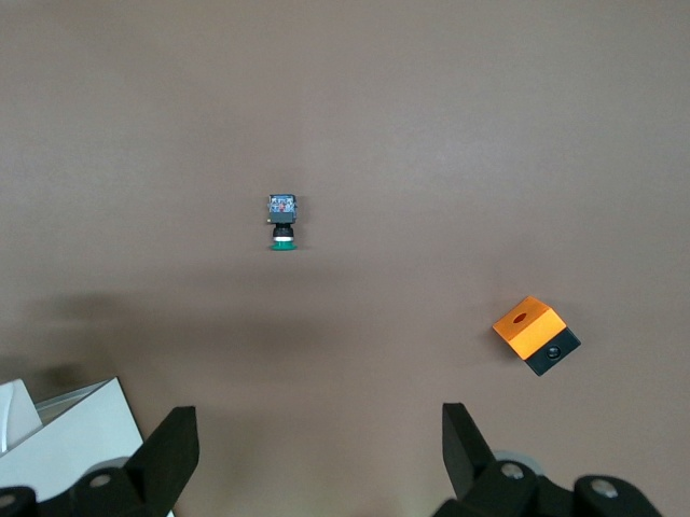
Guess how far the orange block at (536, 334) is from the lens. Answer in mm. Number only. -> 543
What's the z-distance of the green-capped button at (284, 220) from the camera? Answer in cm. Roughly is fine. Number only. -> 59
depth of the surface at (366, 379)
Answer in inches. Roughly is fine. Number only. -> 25
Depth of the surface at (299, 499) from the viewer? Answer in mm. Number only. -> 682
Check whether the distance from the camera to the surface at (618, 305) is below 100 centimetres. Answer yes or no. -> yes
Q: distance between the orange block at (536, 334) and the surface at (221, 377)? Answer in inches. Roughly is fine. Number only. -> 18
